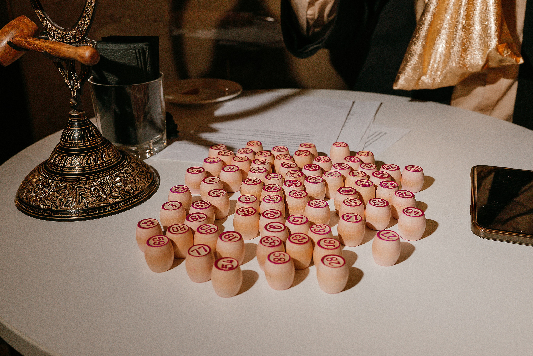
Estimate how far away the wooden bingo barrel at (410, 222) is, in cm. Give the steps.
Edges: (411, 207), (411, 240)
True size ≈ 2.9 cm
Apparent size = 240 - 207 = 33 px
Focal length ≈ 520 px
Distance = focal length × true size / apparent size = 520 × 2.9 / 33 = 45.7 cm
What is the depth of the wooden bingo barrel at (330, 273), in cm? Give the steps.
Edges: (332, 254), (332, 293)
True size ≈ 2.9 cm
Apparent size = 293 - 254 = 39 px
Distance = focal length × true size / apparent size = 520 × 2.9 / 39 = 38.7 cm
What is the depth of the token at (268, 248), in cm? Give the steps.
Edges: (257, 260), (280, 239)
True size ≈ 2.6 cm
Apparent size = √((280 - 257)² + (260 - 239)²) = 31 px
Distance = focal length × true size / apparent size = 520 × 2.6 / 31 = 43.6 cm
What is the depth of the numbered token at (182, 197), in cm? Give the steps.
Edges: (186, 186), (186, 211)
True size ≈ 2.5 cm
Apparent size = 211 - 186 = 25 px
Distance = focal length × true size / apparent size = 520 × 2.5 / 25 = 52.0 cm
